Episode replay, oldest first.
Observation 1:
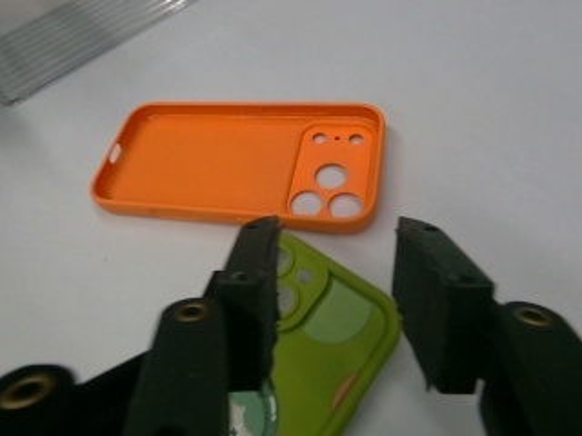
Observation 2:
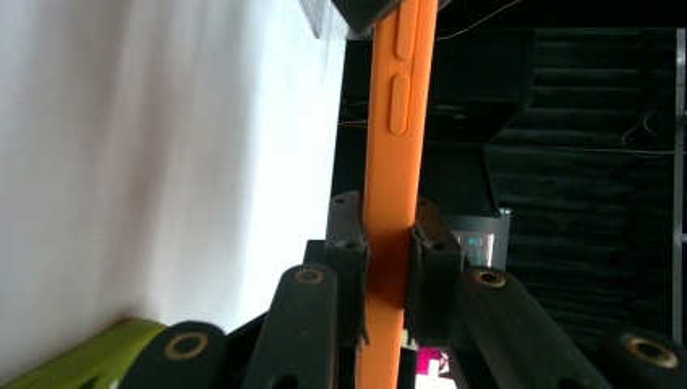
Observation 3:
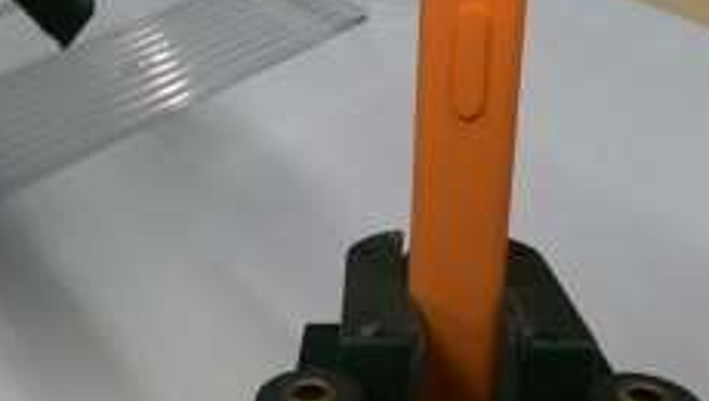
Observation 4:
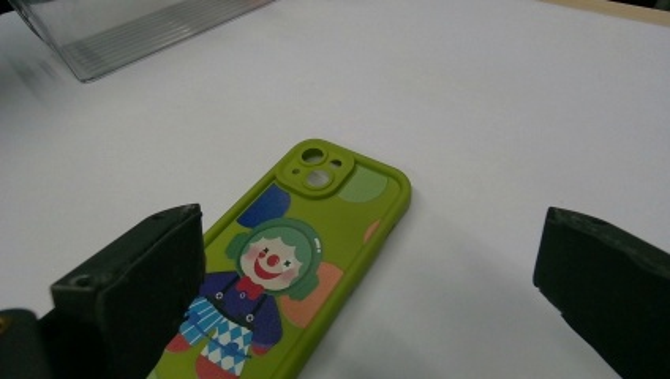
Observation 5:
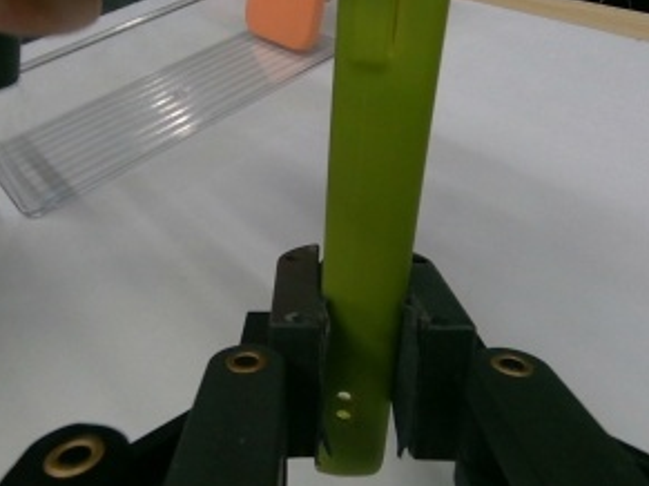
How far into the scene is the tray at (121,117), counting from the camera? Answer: 31.9 cm
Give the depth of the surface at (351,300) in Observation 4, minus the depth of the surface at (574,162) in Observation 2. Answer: -196.1 cm
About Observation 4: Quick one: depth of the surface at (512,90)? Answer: 23.8 cm
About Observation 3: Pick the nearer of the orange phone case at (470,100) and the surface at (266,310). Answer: The orange phone case at (470,100)
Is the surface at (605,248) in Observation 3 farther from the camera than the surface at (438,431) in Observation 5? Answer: Yes
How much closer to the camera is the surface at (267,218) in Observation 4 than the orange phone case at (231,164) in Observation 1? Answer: 4.5 cm
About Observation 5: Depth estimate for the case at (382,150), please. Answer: 7.1 cm
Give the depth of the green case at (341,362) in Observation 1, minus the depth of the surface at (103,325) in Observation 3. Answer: -8.3 cm
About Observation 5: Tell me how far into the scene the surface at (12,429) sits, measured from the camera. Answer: 17.3 cm
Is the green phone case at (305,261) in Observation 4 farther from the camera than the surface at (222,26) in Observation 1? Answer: No
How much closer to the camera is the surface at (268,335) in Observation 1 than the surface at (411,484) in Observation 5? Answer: 6.8 cm
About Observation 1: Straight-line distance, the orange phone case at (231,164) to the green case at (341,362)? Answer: 12.0 cm
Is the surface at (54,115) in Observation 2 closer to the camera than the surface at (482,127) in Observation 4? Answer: Yes
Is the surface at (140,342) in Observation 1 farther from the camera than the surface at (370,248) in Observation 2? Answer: Yes
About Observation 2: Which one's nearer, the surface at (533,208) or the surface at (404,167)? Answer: The surface at (404,167)
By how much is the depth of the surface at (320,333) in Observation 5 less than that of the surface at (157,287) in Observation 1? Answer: 11.5 cm
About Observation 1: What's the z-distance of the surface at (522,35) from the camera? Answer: 23.3 cm
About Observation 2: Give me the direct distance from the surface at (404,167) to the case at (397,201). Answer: 0.8 cm
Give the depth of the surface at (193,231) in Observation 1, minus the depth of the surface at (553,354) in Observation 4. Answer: 7.1 cm
